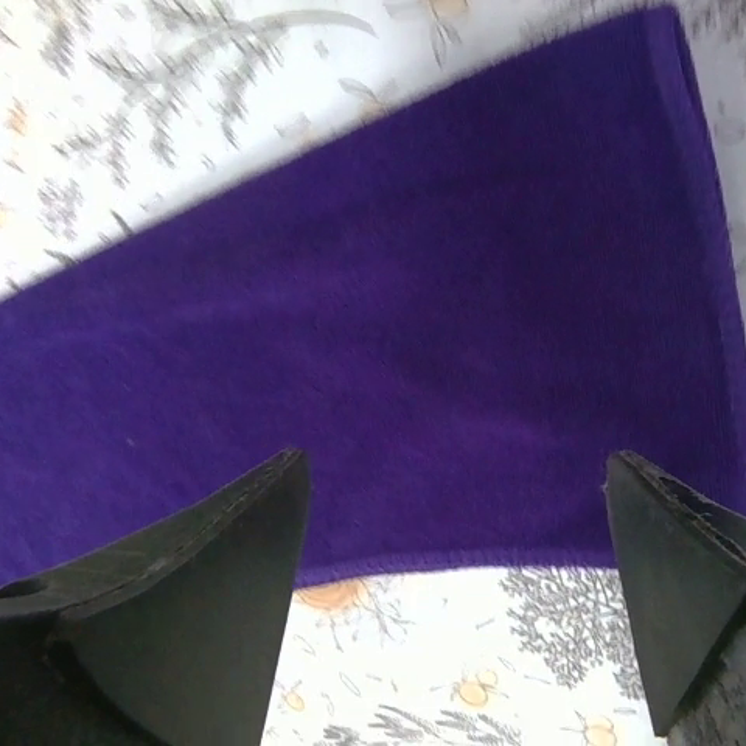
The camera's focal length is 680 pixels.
Prompt: How far is the fingertip position from the purple cloth located at (437, 310) (inches)? Answer in a sentence.
Response: The straight-line distance between the gripper tips and the purple cloth located at (437, 310) is 2.7 inches.

